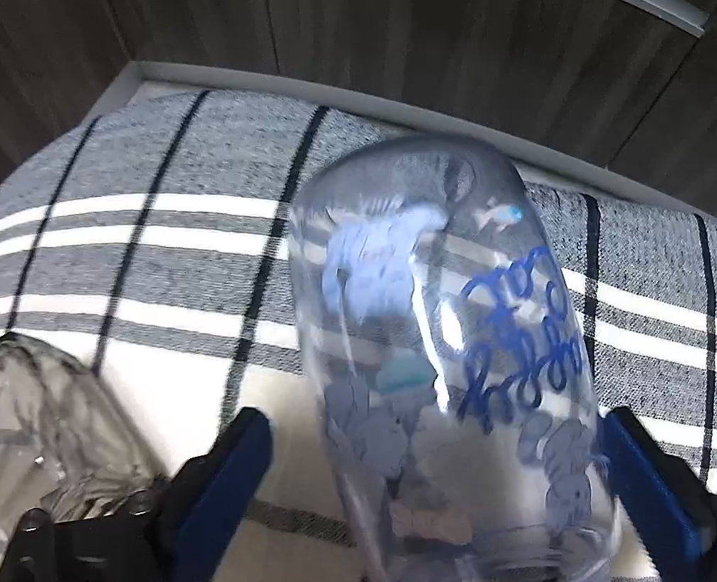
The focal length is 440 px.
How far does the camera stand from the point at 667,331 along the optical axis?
5.68 inches

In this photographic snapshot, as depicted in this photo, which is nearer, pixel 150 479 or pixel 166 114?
pixel 150 479

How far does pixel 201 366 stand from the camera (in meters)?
0.149

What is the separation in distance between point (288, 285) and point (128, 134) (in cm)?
12.4

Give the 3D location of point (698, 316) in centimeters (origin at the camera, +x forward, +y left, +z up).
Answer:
(14.5, -14.3, -1.1)

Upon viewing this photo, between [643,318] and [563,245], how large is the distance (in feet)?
0.146

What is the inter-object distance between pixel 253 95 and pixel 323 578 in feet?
0.668

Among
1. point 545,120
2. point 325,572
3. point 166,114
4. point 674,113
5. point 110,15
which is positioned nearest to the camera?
point 325,572

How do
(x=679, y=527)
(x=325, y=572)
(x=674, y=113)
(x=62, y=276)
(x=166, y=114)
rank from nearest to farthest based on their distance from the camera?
(x=679, y=527) → (x=325, y=572) → (x=62, y=276) → (x=166, y=114) → (x=674, y=113)

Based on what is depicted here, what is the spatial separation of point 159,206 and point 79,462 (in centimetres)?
11.1

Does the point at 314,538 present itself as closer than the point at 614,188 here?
Yes

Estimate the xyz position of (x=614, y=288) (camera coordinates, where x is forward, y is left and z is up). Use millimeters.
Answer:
(152, -100, 1)

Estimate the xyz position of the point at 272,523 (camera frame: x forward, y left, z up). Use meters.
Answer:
(0.129, 0.031, -0.076)

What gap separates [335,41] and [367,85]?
97mm

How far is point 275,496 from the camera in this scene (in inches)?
5.23

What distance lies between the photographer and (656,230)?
0.527 ft

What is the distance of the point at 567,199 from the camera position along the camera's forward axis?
170 mm

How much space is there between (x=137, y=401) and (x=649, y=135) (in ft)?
2.285

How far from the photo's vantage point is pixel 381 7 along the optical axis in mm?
519

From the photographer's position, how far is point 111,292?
0.527ft

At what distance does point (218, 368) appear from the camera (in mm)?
149

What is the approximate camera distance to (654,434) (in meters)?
0.131

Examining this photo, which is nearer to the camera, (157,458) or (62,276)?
(157,458)
